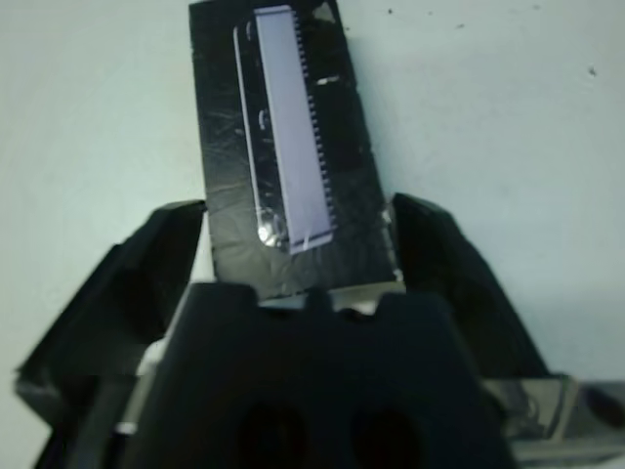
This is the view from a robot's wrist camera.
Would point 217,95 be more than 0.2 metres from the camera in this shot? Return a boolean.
false
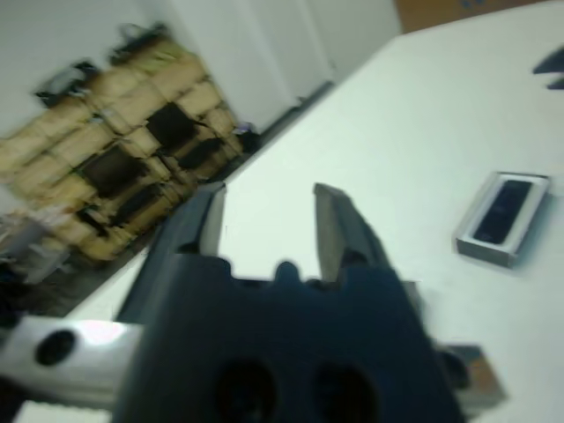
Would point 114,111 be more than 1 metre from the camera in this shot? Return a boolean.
true
